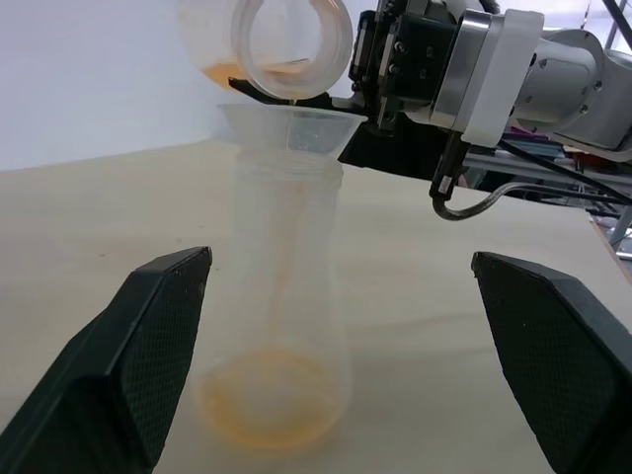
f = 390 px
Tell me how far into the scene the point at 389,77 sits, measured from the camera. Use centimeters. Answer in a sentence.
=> The camera sees the point at 389,77 at a depth of 17.8 centimeters.
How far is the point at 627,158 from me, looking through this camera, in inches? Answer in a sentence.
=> Seen from the camera, the point at 627,158 lies at a depth of 8.8 inches.
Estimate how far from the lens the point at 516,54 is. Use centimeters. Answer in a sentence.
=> The z-distance from the camera to the point at 516,54 is 16.4 centimeters.
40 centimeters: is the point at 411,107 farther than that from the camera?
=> no
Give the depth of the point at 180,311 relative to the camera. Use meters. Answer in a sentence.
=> The point at 180,311 lies at roughly 0.080 meters from the camera.
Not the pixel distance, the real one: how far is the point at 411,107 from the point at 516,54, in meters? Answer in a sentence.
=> The 3D distance between the point at 411,107 and the point at 516,54 comes to 0.049 meters.
